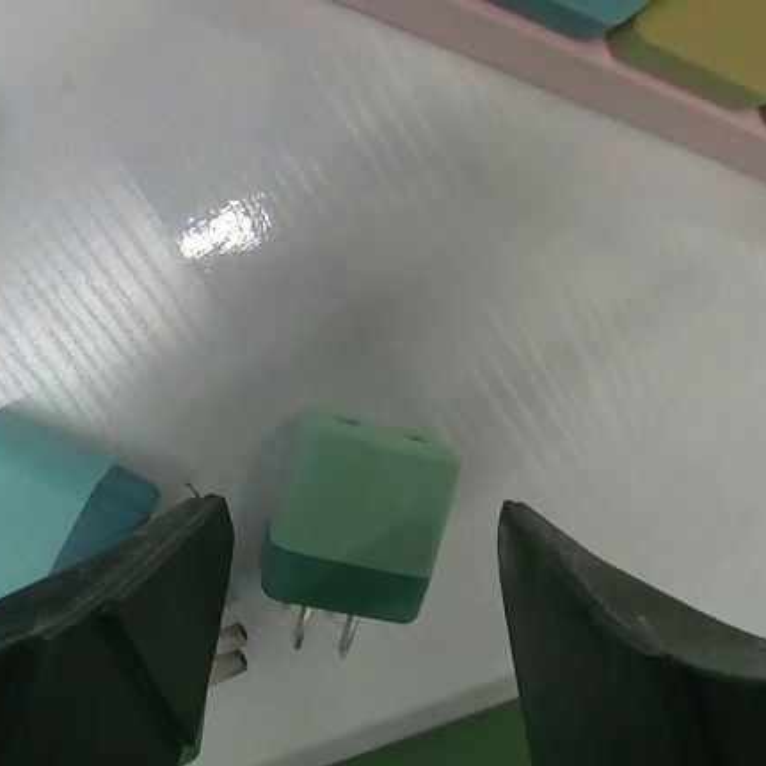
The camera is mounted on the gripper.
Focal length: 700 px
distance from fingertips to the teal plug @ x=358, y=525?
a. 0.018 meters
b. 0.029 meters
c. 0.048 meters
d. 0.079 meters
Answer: a.
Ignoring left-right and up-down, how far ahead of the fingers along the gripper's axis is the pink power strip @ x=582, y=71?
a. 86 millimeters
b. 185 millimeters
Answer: a.
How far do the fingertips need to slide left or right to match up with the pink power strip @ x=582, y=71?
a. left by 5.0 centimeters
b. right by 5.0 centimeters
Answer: b.
